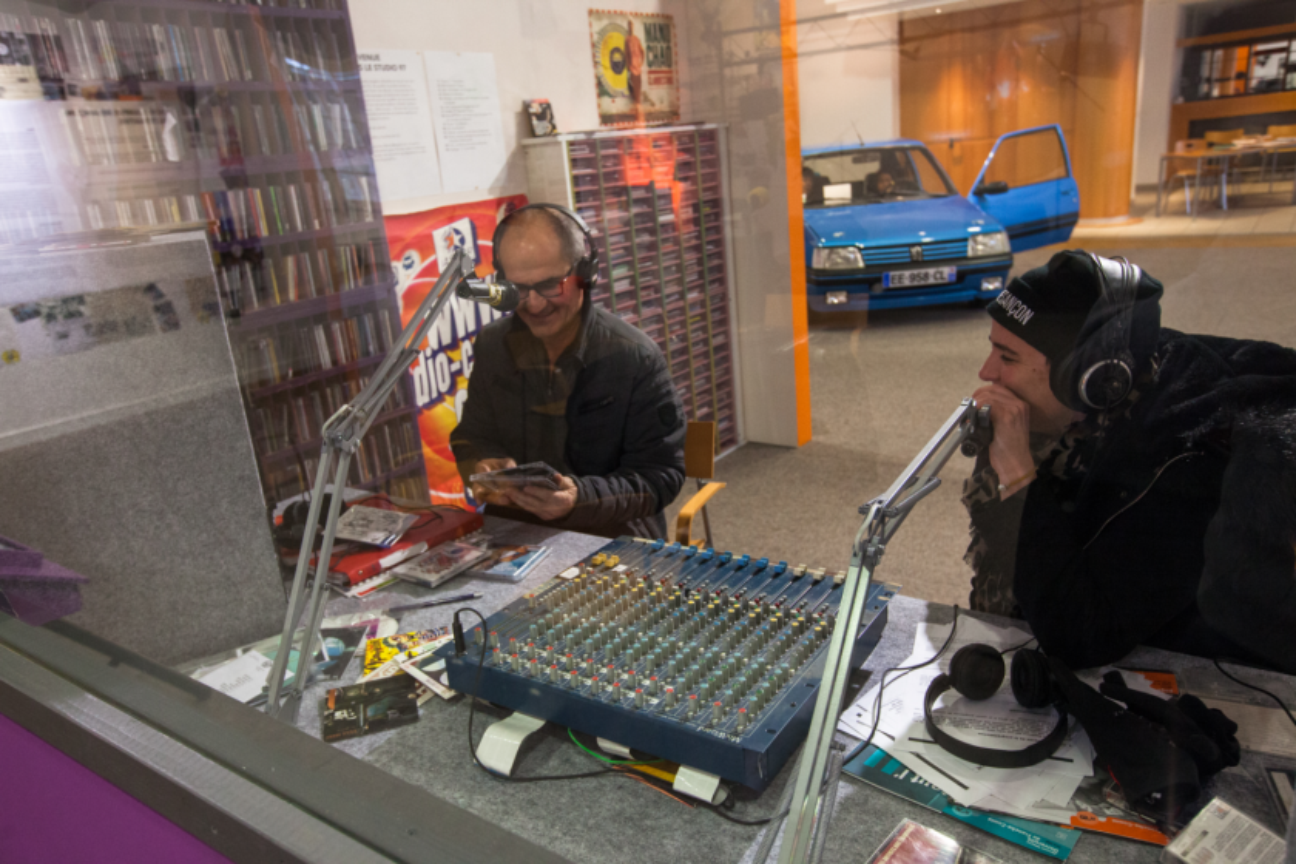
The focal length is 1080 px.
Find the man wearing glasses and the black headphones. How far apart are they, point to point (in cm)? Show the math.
Man wearing glasses: at (568, 394), depth ≈ 243.7 cm
Black headphones: at (1102, 343), depth ≈ 139.5 cm
Difference across the image ≈ 76.9 cm
Depth difference = 243.7 - 139.5 = 104.2 cm
Total distance = √(difference across the image² + depth difference²) = √(76.9² + 104.2²) = 129.5 cm
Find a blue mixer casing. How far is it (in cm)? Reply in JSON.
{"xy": [670, 654], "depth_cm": 134.9}
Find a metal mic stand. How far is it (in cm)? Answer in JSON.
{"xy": [340, 457], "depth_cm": 140.7}
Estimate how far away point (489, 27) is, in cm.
304.1
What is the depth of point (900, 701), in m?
1.35
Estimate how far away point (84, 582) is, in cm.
159.1
